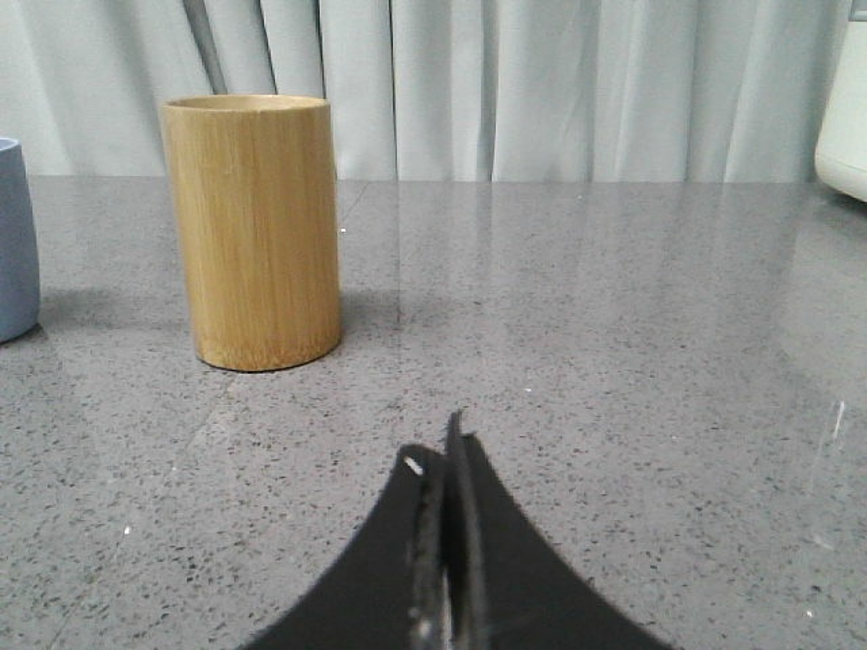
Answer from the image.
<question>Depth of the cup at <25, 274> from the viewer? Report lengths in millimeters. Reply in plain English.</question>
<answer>The estimated depth of the cup at <25, 274> from the camera is 377 millimeters.</answer>
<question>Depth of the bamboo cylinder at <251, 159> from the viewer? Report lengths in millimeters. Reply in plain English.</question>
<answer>The estimated depth of the bamboo cylinder at <251, 159> from the camera is 304 millimeters.</answer>
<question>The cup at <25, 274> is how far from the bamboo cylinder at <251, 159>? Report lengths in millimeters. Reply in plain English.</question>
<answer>The segment joining the bamboo cylinder at <251, 159> and the cup at <25, 274> has a length of 170 millimeters.</answer>
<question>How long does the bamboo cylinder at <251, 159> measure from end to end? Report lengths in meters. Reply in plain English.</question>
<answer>Lengthwise, the bamboo cylinder at <251, 159> comes in at around 0.148 meters.</answer>
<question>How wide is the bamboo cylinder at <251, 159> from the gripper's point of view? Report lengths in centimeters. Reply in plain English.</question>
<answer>The bamboo cylinder at <251, 159> has a width of 7.7 centimeters.</answer>
